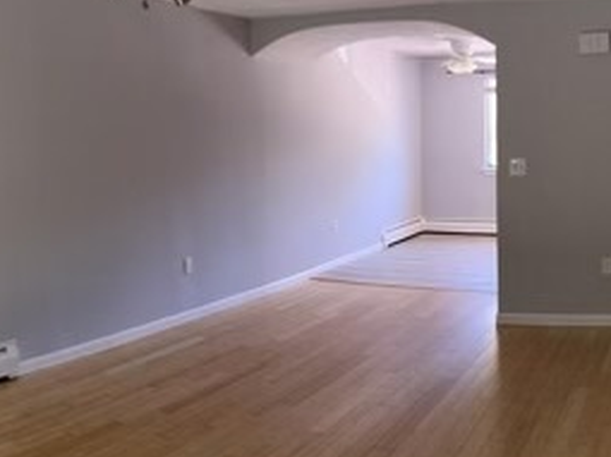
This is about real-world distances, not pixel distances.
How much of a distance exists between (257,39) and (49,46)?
8.52 ft

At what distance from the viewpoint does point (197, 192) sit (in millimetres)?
6859

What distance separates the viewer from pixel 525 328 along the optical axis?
6772mm

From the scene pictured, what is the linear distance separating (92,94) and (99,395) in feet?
6.46

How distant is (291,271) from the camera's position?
8587mm

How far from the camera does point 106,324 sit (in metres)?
5.82

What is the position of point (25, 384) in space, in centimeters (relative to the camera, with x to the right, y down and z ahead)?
(-152, 85, 490)

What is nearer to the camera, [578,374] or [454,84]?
[578,374]

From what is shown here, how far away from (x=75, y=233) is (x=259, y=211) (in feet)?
8.49

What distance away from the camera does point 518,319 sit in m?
6.94

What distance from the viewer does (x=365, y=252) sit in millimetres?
10735

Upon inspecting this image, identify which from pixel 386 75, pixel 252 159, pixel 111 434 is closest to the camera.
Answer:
pixel 111 434

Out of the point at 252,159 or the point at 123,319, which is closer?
the point at 123,319

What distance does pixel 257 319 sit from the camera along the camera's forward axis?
6893 millimetres

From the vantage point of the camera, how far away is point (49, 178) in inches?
208

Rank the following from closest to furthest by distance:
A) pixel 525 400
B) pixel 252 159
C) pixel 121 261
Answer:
pixel 525 400, pixel 121 261, pixel 252 159

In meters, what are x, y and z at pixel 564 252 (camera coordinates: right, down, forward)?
(1.68, 0.17, 6.95)

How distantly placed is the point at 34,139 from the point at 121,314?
1371mm

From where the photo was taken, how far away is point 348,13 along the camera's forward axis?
7228mm

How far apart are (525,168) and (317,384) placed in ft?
8.71

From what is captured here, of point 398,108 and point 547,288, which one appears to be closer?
point 547,288

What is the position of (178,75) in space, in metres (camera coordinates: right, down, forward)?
(-0.91, -1.08, 6.59)

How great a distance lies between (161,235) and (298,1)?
6.13 ft
